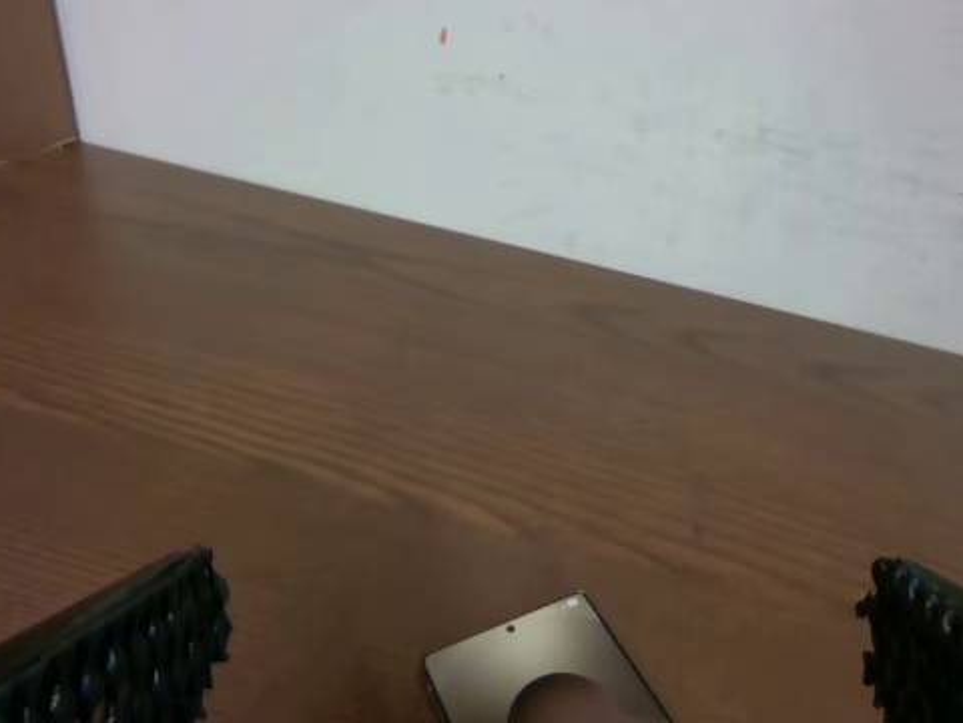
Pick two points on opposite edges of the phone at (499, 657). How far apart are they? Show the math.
Actual span ≈ 8.1 cm
Endpoints: (426, 657), (628, 657)
Span in the image = 628 − 426 = 202 px
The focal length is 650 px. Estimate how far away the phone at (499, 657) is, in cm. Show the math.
Depth = focal length × actual span ÷ span in the image = 650 × 8.1 ÷ 202 = 26.1 cm
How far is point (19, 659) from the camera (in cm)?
6.6
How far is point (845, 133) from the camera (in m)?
0.54
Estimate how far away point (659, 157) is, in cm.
56.8
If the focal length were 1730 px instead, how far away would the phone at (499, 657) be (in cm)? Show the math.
Depth = focal length × actual span ÷ span in the image = 1730 × 8.1 ÷ 202 = 69.4 cm
